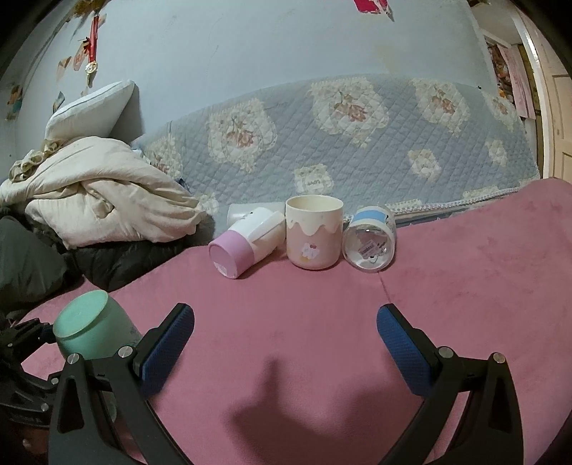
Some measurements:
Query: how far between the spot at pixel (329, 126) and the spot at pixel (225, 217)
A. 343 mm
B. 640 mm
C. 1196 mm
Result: A. 343 mm
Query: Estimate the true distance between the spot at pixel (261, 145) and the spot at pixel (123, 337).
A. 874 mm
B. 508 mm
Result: B. 508 mm
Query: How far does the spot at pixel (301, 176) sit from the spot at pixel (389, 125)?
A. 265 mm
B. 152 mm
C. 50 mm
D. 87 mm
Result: A. 265 mm
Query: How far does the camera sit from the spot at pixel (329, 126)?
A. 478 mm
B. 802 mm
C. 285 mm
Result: A. 478 mm
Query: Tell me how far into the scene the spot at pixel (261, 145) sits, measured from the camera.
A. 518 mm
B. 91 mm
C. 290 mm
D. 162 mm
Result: A. 518 mm
